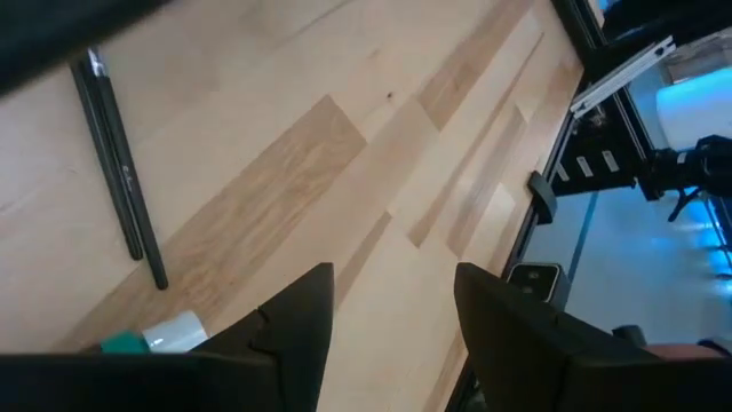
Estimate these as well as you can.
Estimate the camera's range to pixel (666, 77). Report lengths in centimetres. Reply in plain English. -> The camera is separated from pixel (666, 77) by 404.1 cm.
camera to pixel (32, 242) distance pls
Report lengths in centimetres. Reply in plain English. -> The estimated depth of pixel (32, 242) from the camera is 15.5 cm.
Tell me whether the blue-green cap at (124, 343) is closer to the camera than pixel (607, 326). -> Yes
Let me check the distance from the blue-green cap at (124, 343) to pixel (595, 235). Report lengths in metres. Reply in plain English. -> A straight line from the blue-green cap at (124, 343) to pixel (595, 235) would be 2.930 m long.
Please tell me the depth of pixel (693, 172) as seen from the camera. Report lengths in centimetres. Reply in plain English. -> In this image, the depth of pixel (693, 172) is roughly 60.6 cm.
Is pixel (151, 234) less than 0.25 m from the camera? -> Yes
